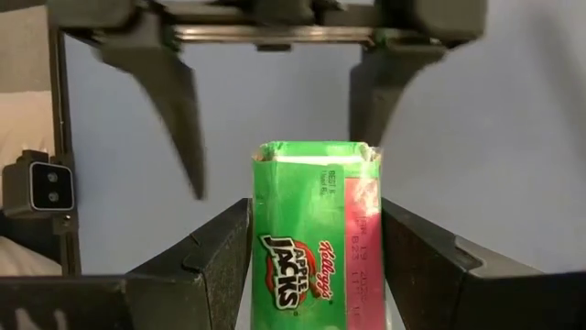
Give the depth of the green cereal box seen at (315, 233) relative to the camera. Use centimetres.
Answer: 8.8 centimetres.
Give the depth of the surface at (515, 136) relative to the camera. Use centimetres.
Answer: 30.6 centimetres.
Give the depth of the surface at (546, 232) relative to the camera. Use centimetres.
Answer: 28.9 centimetres.
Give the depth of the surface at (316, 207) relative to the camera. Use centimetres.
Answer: 8.9 centimetres.
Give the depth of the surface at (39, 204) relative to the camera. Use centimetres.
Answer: 25.3 centimetres.
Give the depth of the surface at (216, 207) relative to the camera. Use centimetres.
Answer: 29.7 centimetres.
